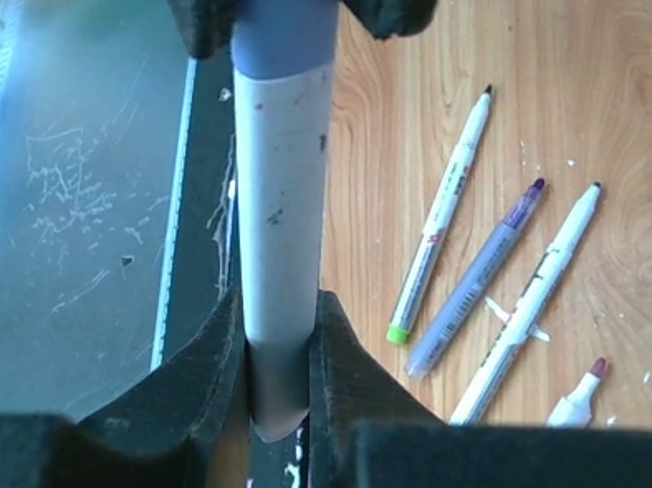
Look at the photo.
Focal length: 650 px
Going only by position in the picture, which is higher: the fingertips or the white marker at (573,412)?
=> The fingertips
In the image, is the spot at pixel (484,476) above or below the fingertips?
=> Below
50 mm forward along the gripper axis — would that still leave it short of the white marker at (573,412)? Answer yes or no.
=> No
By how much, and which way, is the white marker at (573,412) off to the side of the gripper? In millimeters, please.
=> Right by 106 mm
